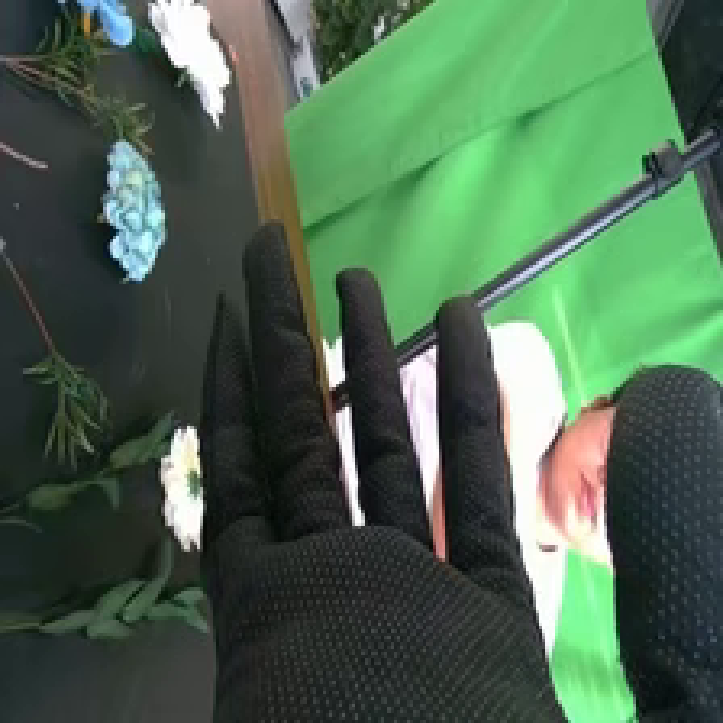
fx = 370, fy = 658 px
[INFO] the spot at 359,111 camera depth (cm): 148.8
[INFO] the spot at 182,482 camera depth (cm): 21.9
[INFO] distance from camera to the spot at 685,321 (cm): 117.8
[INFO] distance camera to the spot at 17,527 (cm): 14.5
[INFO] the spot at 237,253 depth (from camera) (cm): 35.1
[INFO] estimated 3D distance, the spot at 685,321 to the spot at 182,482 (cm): 150.6
